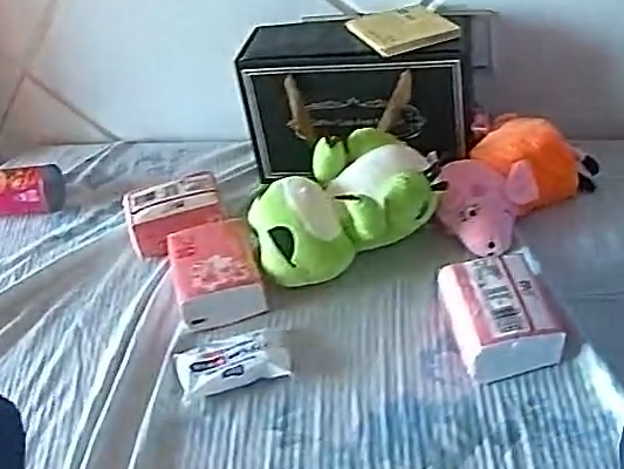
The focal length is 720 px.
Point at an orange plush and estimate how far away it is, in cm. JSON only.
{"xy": [515, 142], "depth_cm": 80.6}
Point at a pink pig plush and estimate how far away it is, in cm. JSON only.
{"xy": [482, 205], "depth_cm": 77.1}
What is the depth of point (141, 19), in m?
1.004
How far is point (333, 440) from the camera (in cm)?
62.2
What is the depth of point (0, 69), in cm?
111.1
